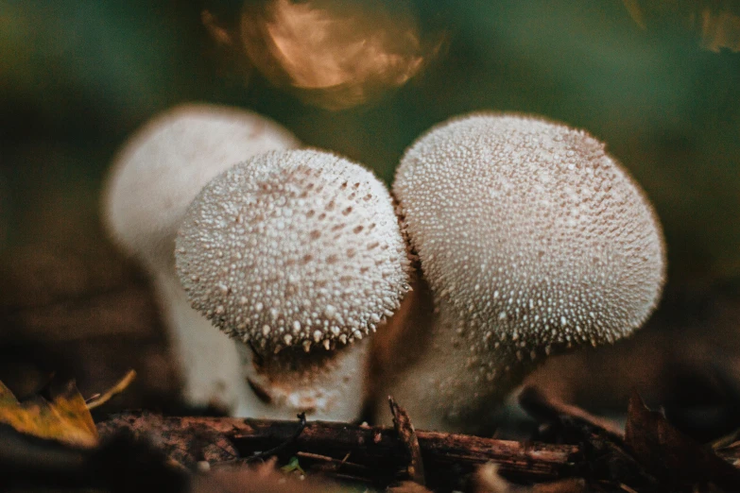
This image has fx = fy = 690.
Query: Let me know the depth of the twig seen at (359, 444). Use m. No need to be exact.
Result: Maybe 0.10 m.
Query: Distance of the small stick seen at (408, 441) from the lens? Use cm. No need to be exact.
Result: The depth is 10 cm.
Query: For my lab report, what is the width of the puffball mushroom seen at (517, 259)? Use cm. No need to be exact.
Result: Looks like 4 cm.
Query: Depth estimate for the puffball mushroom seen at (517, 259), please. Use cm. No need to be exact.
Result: The camera is 10 cm from the puffball mushroom seen at (517, 259).
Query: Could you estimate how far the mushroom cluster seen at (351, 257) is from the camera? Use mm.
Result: 100 mm or so.
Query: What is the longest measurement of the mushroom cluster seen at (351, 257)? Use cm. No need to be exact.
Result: I make the mushroom cluster seen at (351, 257) about 9 cm.
